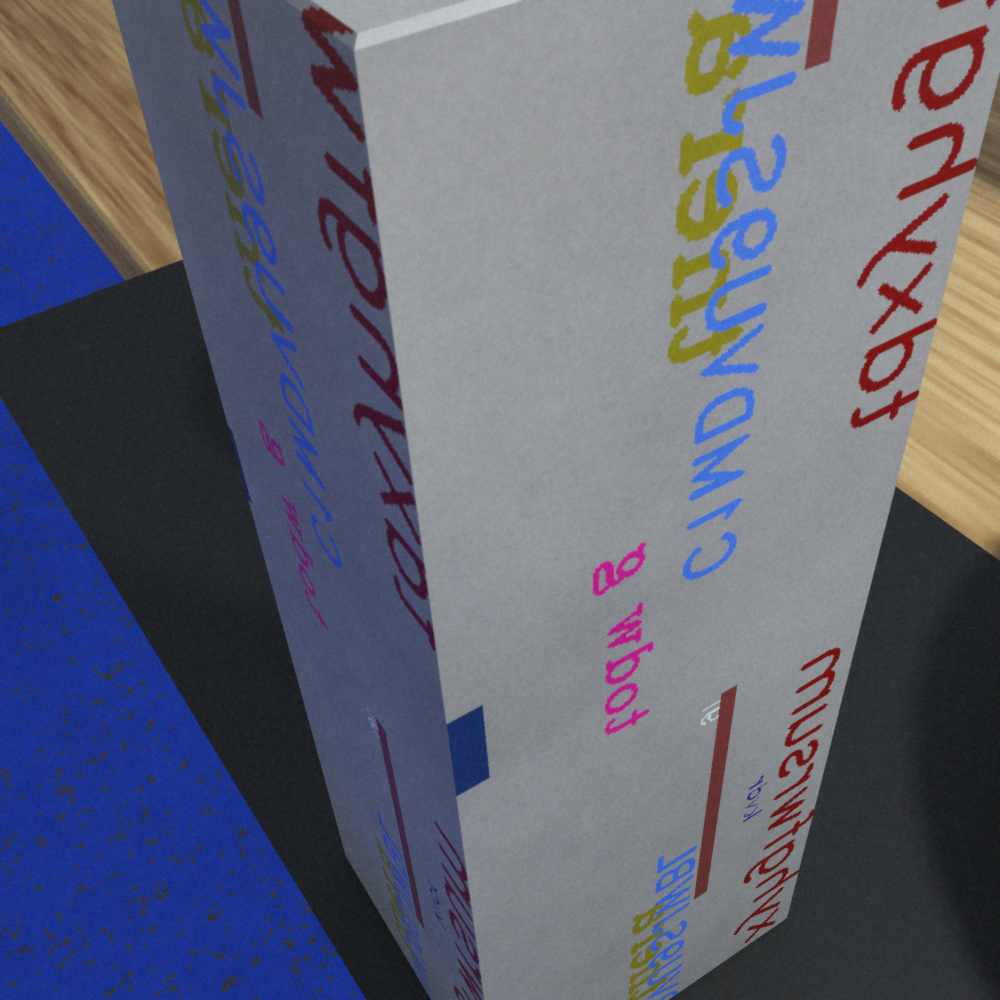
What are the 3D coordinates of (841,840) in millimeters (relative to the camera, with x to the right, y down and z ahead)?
(78, 78, 272)

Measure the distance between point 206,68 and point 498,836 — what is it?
105 mm

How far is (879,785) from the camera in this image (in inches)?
11.08

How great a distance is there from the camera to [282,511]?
17.4 cm

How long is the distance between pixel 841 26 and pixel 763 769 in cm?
13.0

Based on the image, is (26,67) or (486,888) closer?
(486,888)

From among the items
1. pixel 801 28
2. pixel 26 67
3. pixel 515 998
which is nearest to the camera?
pixel 801 28

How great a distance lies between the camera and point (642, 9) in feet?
0.32

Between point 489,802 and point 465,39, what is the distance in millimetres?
102

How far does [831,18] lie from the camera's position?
10.8 centimetres

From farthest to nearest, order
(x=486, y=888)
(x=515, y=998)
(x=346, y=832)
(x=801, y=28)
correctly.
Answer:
1. (x=346, y=832)
2. (x=515, y=998)
3. (x=486, y=888)
4. (x=801, y=28)

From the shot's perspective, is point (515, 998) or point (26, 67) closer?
point (515, 998)

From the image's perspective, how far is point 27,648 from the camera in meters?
1.54

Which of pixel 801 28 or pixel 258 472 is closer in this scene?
pixel 801 28

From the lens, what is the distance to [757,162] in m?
0.11

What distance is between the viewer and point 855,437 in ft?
0.51

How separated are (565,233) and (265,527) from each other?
10.0 cm

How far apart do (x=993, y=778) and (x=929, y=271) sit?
18.1 centimetres

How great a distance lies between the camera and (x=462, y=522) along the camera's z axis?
121 mm

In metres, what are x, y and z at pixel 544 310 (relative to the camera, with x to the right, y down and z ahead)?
(0.004, -0.018, 0.110)

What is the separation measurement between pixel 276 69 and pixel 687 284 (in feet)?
0.15

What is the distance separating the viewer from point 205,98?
0.398 ft

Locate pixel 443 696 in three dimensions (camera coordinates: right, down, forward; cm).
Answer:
(-0.7, 2.3, 13.8)
